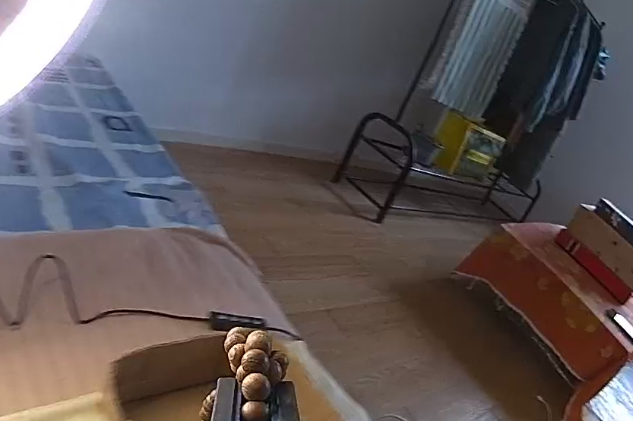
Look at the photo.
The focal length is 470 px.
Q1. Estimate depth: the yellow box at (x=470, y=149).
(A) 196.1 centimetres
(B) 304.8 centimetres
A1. (A) 196.1 centimetres

